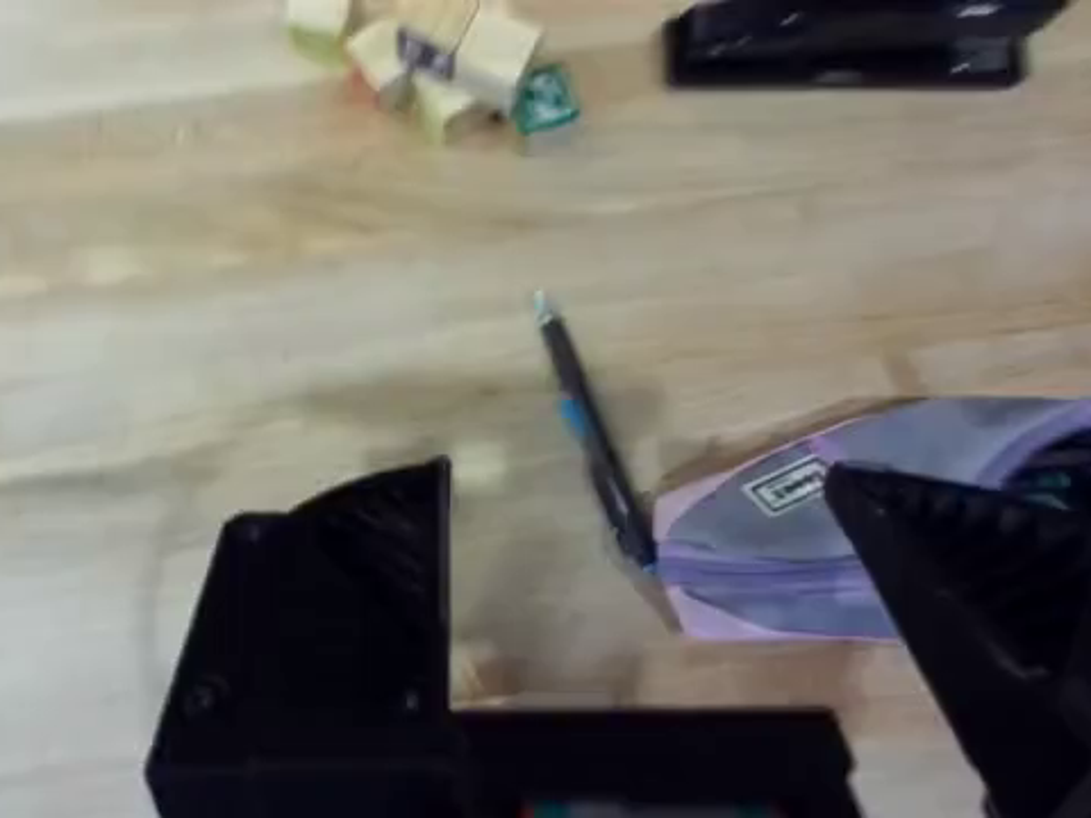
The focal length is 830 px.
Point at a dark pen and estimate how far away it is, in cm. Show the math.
Pixel: (587, 432)
Opposite edges: (534, 300), (651, 572)
Size in the image = √((651 - 534)² + (572 - 300)²) = 296 px
Physical size ≈ 14.4 cm
Depth = focal length · physical size / size in the image = 830 · 14.4 / 296 = 40.4 cm
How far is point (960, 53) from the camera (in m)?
0.419
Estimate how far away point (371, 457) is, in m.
0.404
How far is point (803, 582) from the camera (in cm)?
31.8
